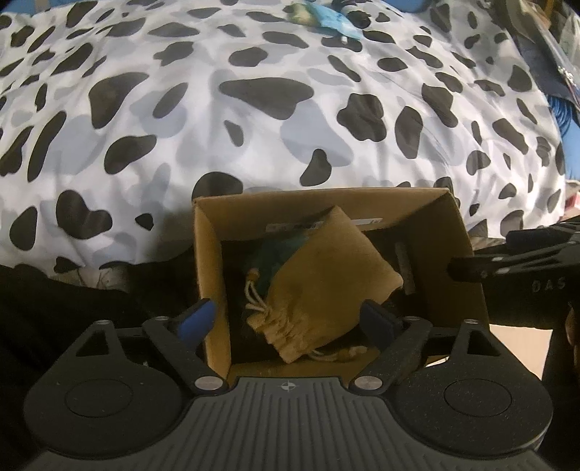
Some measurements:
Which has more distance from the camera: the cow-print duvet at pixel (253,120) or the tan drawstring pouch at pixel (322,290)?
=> the cow-print duvet
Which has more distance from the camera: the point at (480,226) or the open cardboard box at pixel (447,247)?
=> the point at (480,226)
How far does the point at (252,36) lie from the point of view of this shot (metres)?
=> 0.321 metres
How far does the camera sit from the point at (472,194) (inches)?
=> 13.1 inches
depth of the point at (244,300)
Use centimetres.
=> 26.5 centimetres
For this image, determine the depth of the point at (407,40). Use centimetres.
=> 38.7 centimetres
